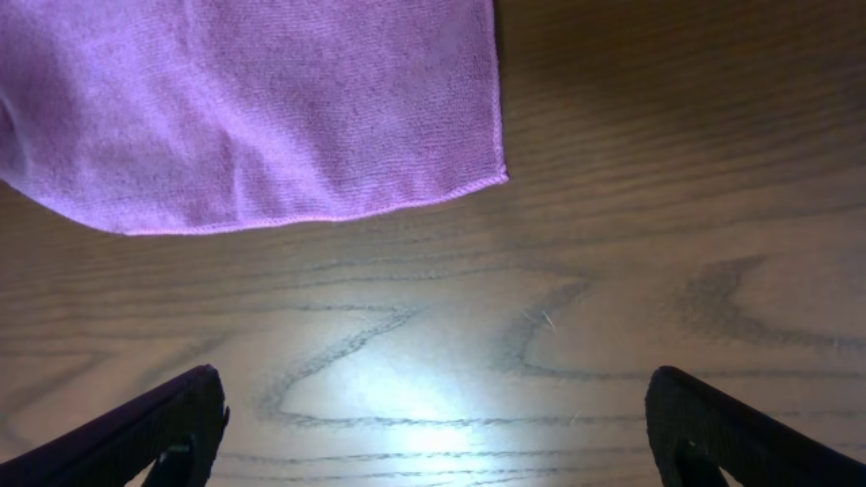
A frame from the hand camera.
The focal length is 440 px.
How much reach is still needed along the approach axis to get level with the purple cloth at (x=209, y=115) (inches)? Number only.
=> 6.2
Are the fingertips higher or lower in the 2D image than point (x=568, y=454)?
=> higher
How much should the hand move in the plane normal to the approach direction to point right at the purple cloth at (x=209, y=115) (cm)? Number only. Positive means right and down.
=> (-11.3, -3.7)
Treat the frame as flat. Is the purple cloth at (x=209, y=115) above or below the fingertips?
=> above
